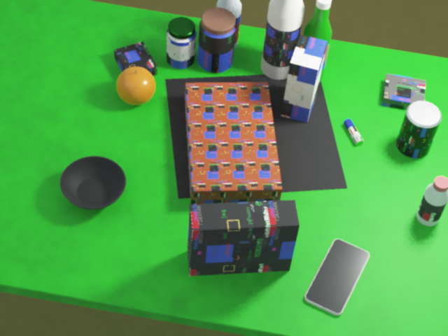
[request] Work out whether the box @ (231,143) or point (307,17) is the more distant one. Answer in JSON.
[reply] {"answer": "point (307,17)"}
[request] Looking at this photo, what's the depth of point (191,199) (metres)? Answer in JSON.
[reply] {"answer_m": 1.86}
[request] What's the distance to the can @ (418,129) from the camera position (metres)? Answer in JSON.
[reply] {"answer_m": 1.91}
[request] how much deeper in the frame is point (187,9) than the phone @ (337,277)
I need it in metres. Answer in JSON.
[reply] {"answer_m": 1.81}
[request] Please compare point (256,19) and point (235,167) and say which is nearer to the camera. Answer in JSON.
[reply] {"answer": "point (235,167)"}
